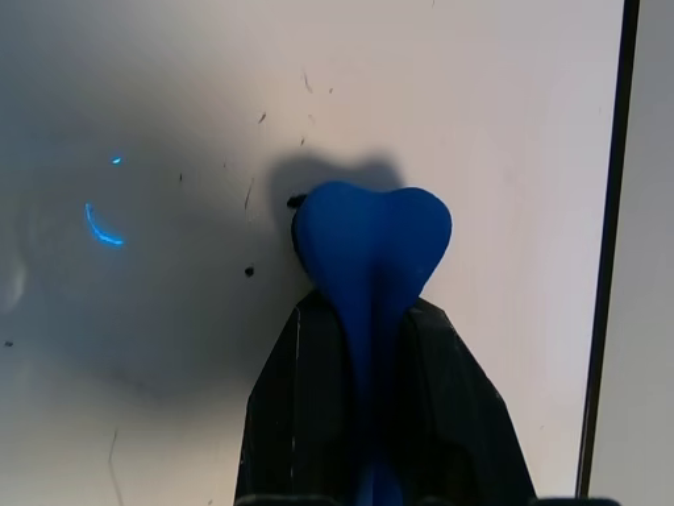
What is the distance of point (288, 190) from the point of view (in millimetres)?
138

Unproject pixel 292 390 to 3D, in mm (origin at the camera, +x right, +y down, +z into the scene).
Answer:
(-8, 23, 88)

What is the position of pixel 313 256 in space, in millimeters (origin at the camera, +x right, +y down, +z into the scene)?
(-5, 1, 112)

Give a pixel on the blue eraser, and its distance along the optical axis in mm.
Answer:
(371, 235), 115 mm

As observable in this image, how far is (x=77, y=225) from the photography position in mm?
122

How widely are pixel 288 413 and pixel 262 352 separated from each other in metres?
0.060

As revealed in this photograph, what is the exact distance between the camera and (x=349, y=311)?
110mm

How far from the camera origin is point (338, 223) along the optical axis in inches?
4.47

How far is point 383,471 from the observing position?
10.3cm

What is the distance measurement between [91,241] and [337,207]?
0.060 metres

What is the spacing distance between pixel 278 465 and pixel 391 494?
3.8 cm

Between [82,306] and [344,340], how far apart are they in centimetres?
6.6

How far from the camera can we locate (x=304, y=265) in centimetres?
11.6

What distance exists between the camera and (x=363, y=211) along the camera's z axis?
115 millimetres

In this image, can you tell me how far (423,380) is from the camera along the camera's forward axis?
3.58 inches
